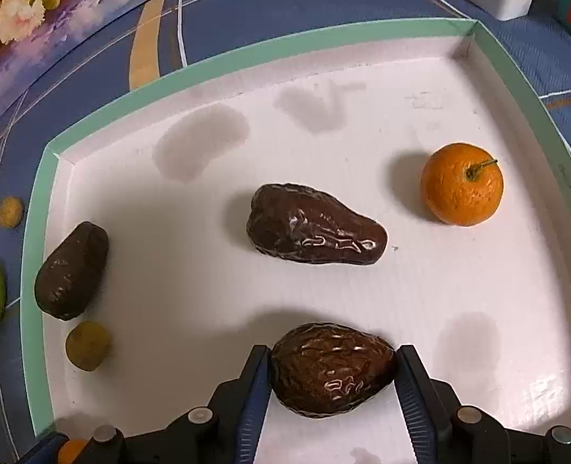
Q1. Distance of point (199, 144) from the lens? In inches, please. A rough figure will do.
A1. about 7 in

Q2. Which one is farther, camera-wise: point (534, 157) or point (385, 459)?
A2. point (534, 157)

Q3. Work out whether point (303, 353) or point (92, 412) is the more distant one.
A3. point (92, 412)

